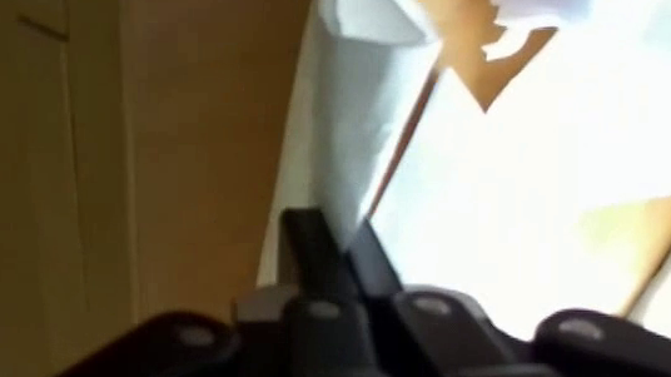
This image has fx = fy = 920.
What's the depth to the point at column 155, row 92 in mm?
Answer:
166 mm
What's the depth to the point at column 227, row 262 in mm?
Answer:
203 mm
What's the depth to the point at column 187, row 77 in mm?
Answer:
171 mm
What's the depth to the point at column 21, row 188 in mm?
Answer:
201 mm
